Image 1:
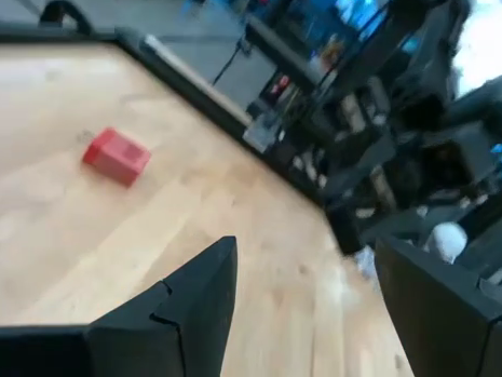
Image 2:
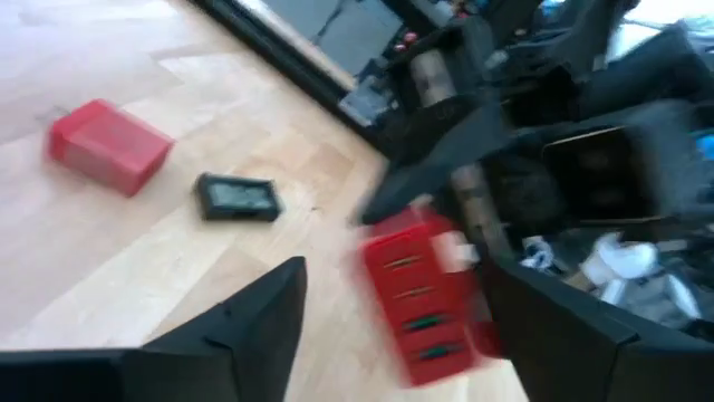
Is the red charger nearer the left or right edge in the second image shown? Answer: left
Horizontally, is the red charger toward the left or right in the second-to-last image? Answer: left
